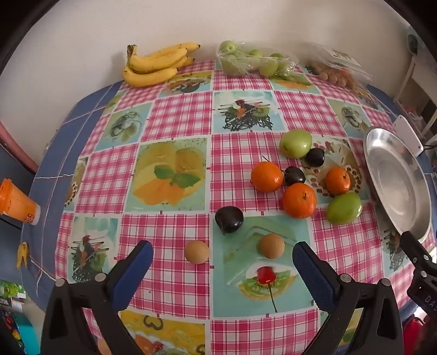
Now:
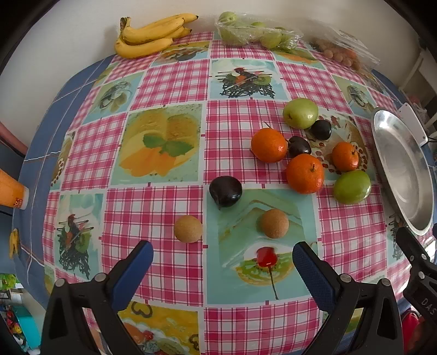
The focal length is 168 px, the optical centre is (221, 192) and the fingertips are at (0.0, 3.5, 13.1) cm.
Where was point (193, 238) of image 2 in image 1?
[201, 259]
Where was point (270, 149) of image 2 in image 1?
[267, 181]
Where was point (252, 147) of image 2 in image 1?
[251, 179]
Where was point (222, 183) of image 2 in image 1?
[226, 213]
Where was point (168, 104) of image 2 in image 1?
[176, 137]
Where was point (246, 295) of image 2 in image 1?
[248, 309]
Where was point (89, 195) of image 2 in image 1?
[104, 219]
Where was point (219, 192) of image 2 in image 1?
[223, 221]
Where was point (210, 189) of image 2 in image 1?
[215, 218]
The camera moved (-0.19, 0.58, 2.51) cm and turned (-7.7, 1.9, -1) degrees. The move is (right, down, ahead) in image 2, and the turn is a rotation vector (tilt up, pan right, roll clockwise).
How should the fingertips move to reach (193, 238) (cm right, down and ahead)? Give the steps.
Match in image 1: (201, 259)
Lens distortion: small
Without the rotation = (201, 259) rotated by (7.7, -1.9, 1) degrees = (195, 234)
Parallax in y = 234 - 238 = -4 px, too small to triangulate
Estimated depth ~ 14.3 cm
Right of the camera ~ -2.5 cm
Down from the camera ~ 4.1 cm
From the fingertips = (right, down, depth) - fingertips = (-2.5, 4.1, 14.3) - (0.0, 3.5, 13.1) = (-2.5, 0.6, 1.2) cm
Is that point where the fingertips would close? maybe
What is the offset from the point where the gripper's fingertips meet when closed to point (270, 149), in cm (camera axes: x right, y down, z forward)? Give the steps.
Match in image 1: (267, 181)
Lens distortion: too large to triangulate
Estimated depth ~ 15.3 cm
Right of the camera ~ 4.7 cm
Down from the camera ~ -4.1 cm
From the fingertips = (right, down, depth) - fingertips = (4.7, -4.1, 15.3) - (0.0, 3.5, 13.1) = (4.7, -7.6, 2.2) cm
Is that point where the fingertips would close? no
